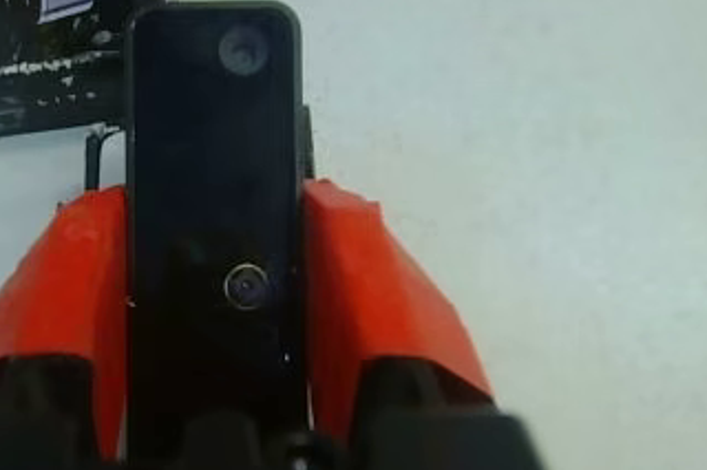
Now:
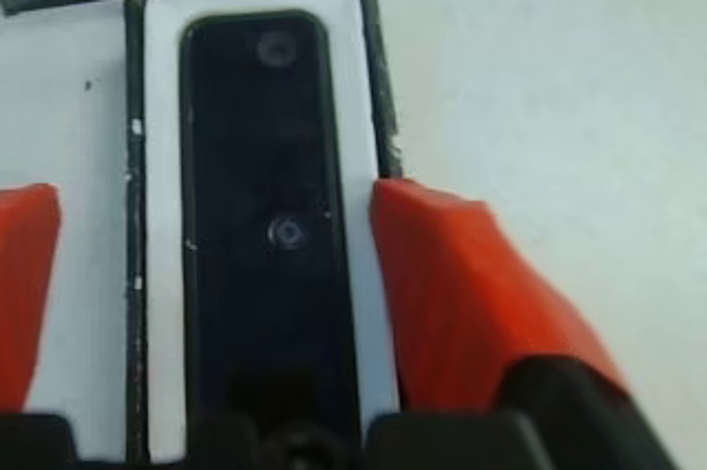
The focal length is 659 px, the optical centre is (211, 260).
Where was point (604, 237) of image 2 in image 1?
[549, 361]
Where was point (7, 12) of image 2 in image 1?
out of view
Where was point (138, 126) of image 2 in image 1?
hidden
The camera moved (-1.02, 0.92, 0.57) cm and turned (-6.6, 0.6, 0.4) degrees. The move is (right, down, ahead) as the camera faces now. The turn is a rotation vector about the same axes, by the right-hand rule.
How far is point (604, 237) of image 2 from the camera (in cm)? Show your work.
In image 1: (549, 361)
Lens distortion: small
With the camera's turn undone = (549, 361) rotated by (6.6, -0.6, -0.4) degrees = (537, 282)
Shift in x = 537 - 604 = -67 px
Pixels from centre = 537 - 211 = 326 px
Depth = (focal length × move right - pixels from centre × move ahead) / shift = (659 × (-1.02) - 326 × 0.57) / (-67) = (-672.18 - 185.82) / (-67) = -858 / (-67) = 12.8 cm
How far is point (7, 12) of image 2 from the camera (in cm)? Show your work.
In image 1: out of view, so can't triangulate
Depth ≈ 15.5 cm
